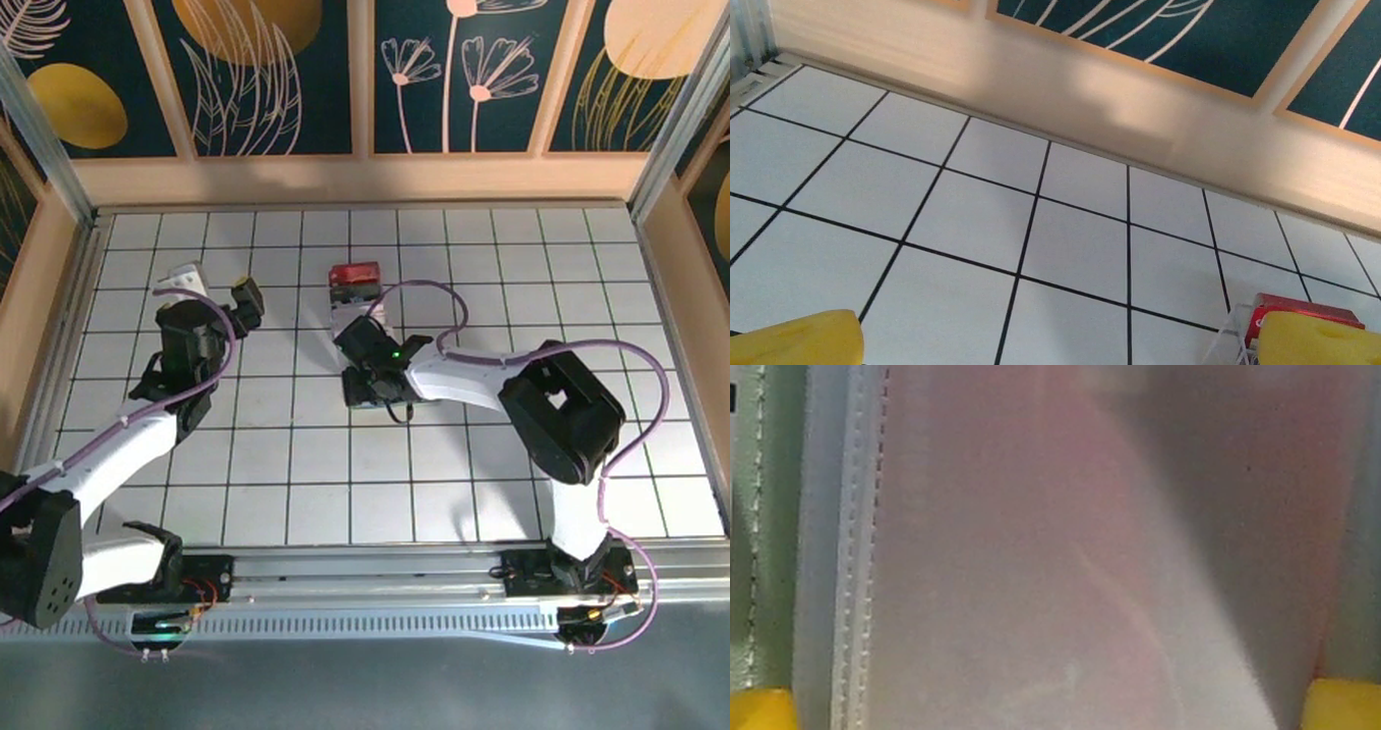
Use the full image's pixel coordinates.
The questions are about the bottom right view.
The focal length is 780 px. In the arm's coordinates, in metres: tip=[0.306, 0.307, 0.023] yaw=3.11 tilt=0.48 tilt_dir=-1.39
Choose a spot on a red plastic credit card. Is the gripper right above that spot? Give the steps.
Red plastic credit card: at (1091, 552)
Spot straight below the gripper: (1048, 727)
Offset right in the image: about 0.005 m
Offset up in the image: about 0.021 m
Image right, in the arm's axes = (cos(yaw), sin(yaw)) = (cos(3.11), sin(3.11)) = (-1.000, 0.032)
Image up, in the arm's axes = (-sin(yaw), cos(yaw)) = (-0.032, -1.000)
Move = offset right * image right + offset up * image up = 0.005 * (-1.000, 0.032) + 0.021 * (-0.032, -1.000) = (-0.006, -0.021) m
New position = tip + move = (0.306, 0.307) + (-0.006, -0.021) = (0.300, 0.286) m
Distance to move = sqrt((-0.006)^2 + (-0.021)^2) = 0.022 m
Lined up (within 0.02 m)? 0.022 >= 0.02, so no
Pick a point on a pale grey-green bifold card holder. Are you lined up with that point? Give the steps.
Pale grey-green bifold card holder: at (766, 456)
Spot straight below the gripper: (1048, 727)
Offset right in the image: about -0.035 m
Offset up in the image: about 0.033 m
Image right, in the arm's axes = (cos(yaw), sin(yaw)) = (cos(3.11), sin(3.11)) = (-1.000, 0.032)
Image up, in the arm's axes = (-sin(yaw), cos(yaw)) = (-0.032, -1.000)
Move = offset right * image right + offset up * image up = -0.035 * (-1.000, 0.032) + 0.033 * (-0.032, -1.000) = (0.034, -0.034) m
New position = tip + move = (0.306, 0.307) + (0.034, -0.034) = (0.340, 0.273) m
Distance to move = sqrt(0.034^2 + (-0.034)^2) = 0.048 m
Lined up (within 0.02 m)? 0.048 >= 0.02, so no
